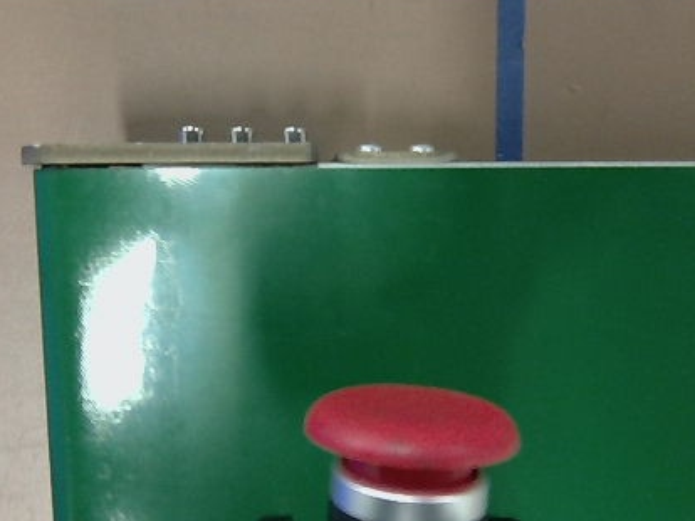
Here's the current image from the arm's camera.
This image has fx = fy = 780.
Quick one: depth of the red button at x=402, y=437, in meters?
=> Roughly 0.130 m
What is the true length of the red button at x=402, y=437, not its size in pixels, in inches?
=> Roughly 1.5 in
